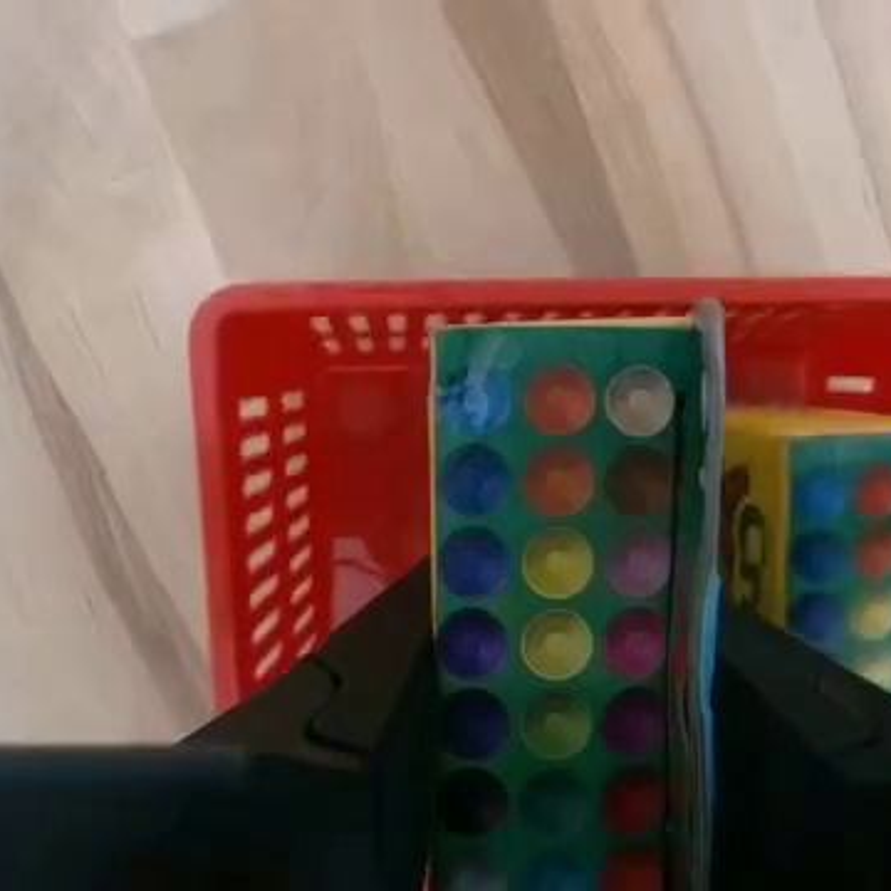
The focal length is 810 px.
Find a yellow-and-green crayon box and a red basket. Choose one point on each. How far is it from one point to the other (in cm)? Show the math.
Yellow-and-green crayon box: at (560, 575), depth ≈ 8.2 cm
Red basket: at (271, 471), depth ≈ 15.4 cm
Offset in the image plane ≈ 4.9 cm
Depth offset = 15.4 - 8.2 = 7.2 cm
Distance = √(offset in the image plane² + depth offset²) = √(4.9² + 7.2²) = 8.7 cm
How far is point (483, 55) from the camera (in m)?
0.18
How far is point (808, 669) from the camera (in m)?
0.07
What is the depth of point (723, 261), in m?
0.20
